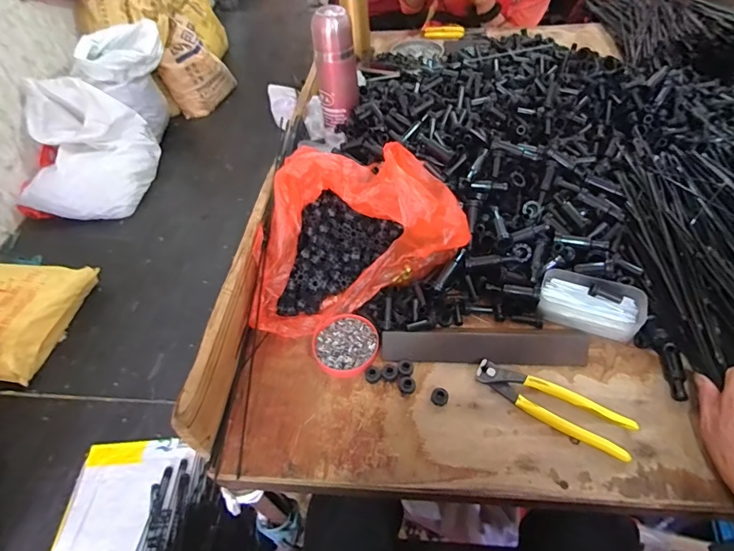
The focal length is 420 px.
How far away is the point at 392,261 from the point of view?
522mm

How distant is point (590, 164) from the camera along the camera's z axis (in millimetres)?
626

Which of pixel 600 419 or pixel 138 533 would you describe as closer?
pixel 600 419

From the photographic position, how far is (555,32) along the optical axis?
116.1cm

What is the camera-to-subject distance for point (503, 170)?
1.966 feet

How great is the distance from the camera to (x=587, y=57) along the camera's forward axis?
2.419ft

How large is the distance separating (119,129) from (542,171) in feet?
7.37

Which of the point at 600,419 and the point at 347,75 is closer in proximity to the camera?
the point at 600,419

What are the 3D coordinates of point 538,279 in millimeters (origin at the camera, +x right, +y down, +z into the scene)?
(224, 5, 546)

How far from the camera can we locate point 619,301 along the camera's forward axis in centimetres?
52.9

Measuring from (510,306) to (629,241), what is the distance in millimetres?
196

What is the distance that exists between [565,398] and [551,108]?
450 mm

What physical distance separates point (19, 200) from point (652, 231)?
2.56 m

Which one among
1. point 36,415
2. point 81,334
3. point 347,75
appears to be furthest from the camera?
point 81,334

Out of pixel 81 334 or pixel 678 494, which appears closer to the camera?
pixel 678 494

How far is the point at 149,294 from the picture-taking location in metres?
1.67

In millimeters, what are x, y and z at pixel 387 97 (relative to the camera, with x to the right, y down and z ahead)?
(34, -293, 695)

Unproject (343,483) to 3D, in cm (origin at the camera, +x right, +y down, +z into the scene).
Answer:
(-2.4, 21.3, 43.0)

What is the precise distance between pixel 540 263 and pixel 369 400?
286 mm

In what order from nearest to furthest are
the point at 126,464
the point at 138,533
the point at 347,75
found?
the point at 347,75 → the point at 138,533 → the point at 126,464

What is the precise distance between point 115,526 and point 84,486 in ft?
0.55

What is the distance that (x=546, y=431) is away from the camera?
450mm

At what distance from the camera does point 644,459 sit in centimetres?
42.5
